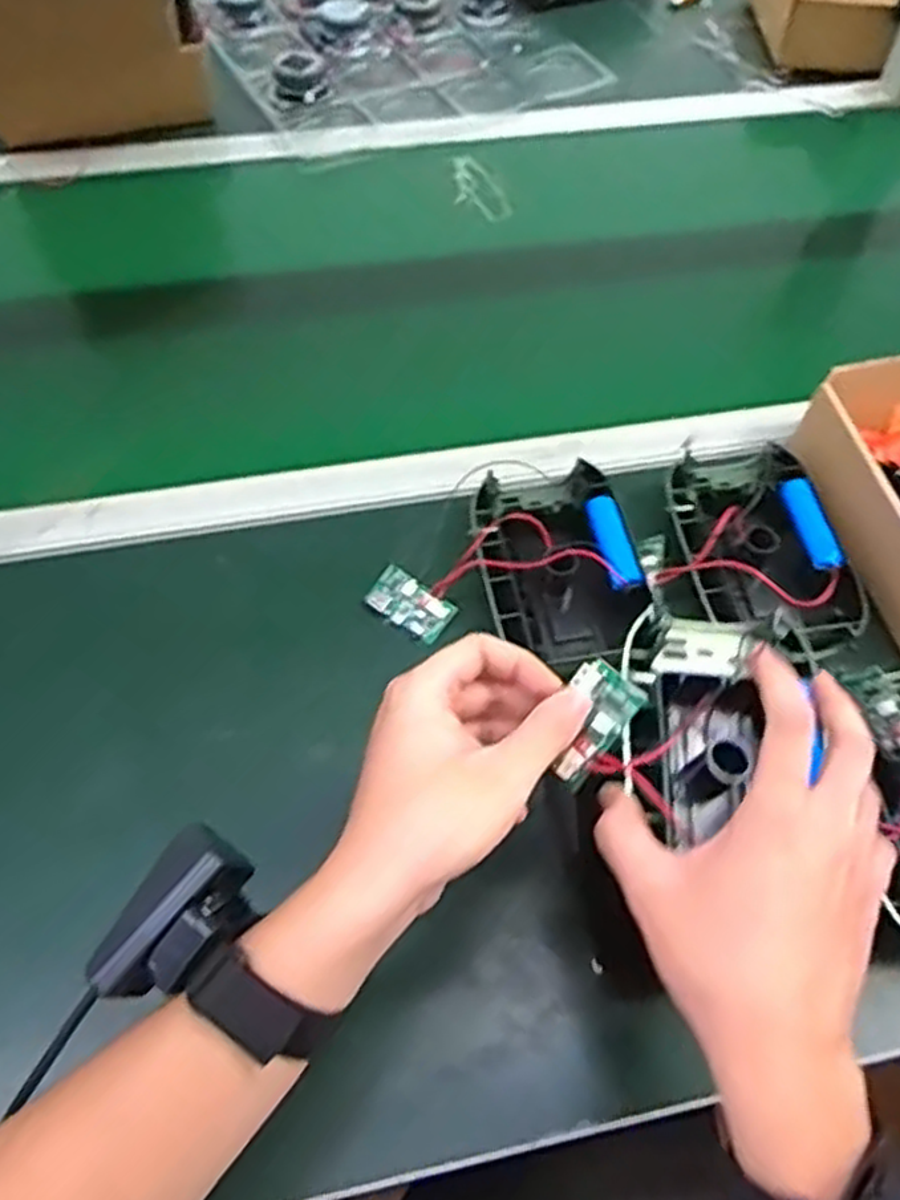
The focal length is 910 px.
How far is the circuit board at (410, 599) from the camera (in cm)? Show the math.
Edge pixels: (375, 581), (445, 628)
True size ~ 5.5 cm
Size in pixels = sqrt((445 - 375)**2 + (628 - 581)**2) = 84 px
Depth = focal length * true size / size in pixels = 910 * 5.5 / 84 = 59.6 cm
